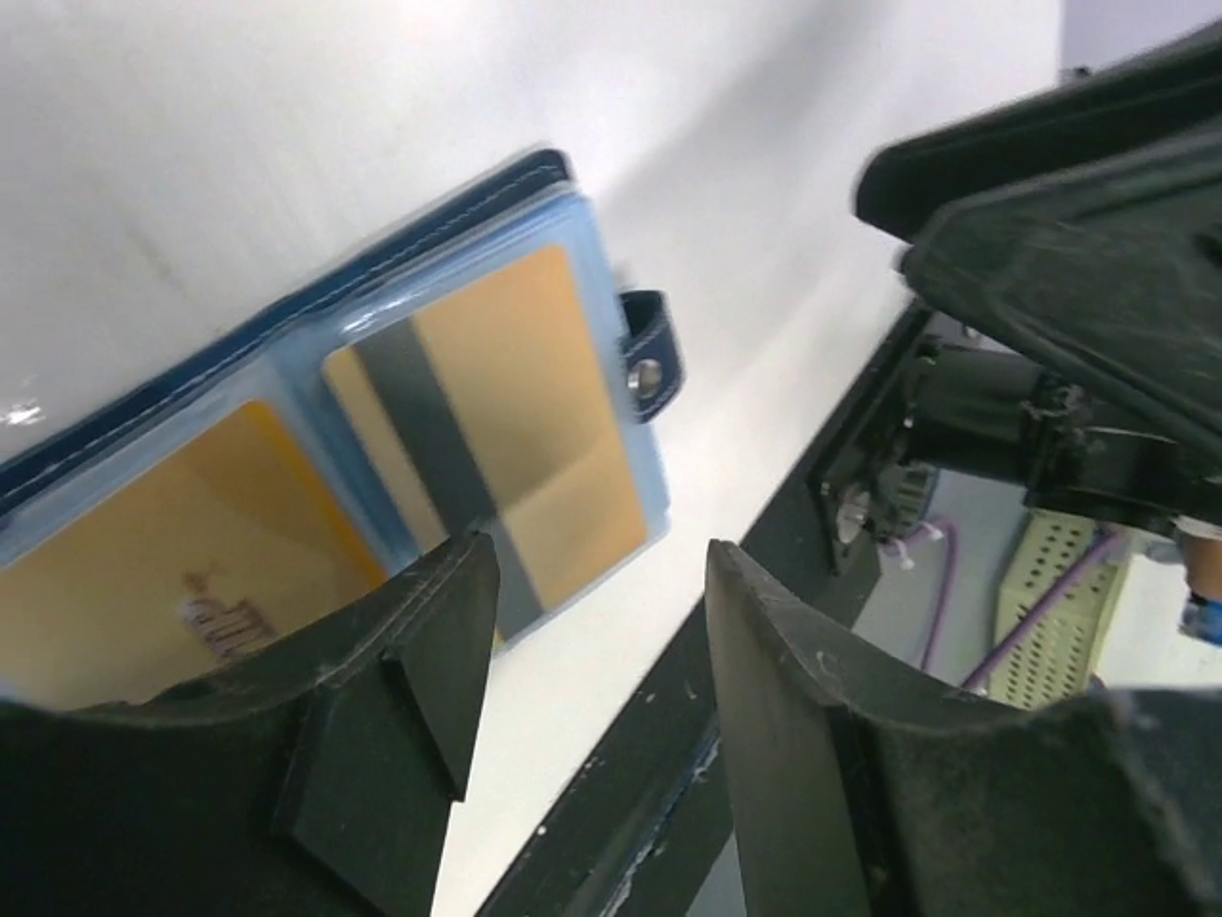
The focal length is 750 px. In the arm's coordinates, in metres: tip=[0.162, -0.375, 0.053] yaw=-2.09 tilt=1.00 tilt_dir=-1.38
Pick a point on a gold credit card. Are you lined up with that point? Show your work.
Gold credit card: at (478, 405)
Going straight down, the gripper lands at: (494, 509)
Gap right in the picture ≈ -0.004 m
Gap up in the picture ≈ 0.024 m
Picture right, in the arm's axes = (cos(yaw), sin(yaw)) = (cos(-2.09), sin(-2.09)) = (-0.496, -0.868)
Picture up, in the arm's axes = (-sin(yaw), cos(yaw)) = (0.868, -0.496)
Move = gap right × picture right + gap up × picture up = -0.004 × (-0.496, -0.868) + 0.024 × (0.868, -0.496) = (0.023, -0.008) m
Goal = tip + move = (0.162, -0.375) + (0.023, -0.008) = (0.185, -0.383) m
Distance to move = √(0.023² + (-0.008)²) = 0.024 m
Lined up (within 0.02 m)? 0.024 ≥ 0.02, so no
